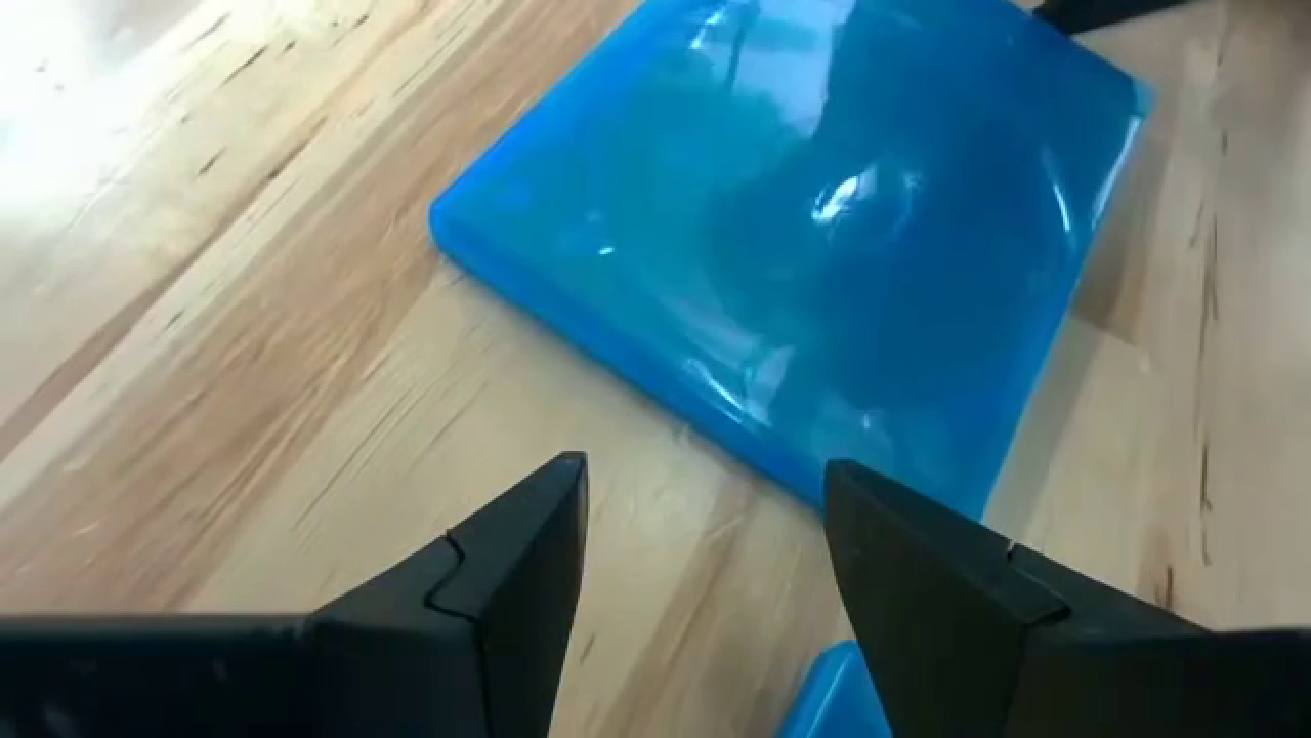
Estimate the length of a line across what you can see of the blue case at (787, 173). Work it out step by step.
Physical size ≈ 13.4 cm
Edges: (595, 51), (1049, 340)
Apparent size = √((1049 − 595)² + (340 − 51)²) = 538 px
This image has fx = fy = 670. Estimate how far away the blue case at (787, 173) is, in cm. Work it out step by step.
Distance from the camera = focal length × physical size / apparent size = 670 × 13.4 / 538 = 16.7 cm
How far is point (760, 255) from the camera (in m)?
0.154
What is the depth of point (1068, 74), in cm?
19.7
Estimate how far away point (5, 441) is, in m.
0.115
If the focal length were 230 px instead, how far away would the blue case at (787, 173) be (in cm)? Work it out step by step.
Distance from the camera = focal length × physical size / apparent size = 230 × 13.4 / 538 = 5.7 cm
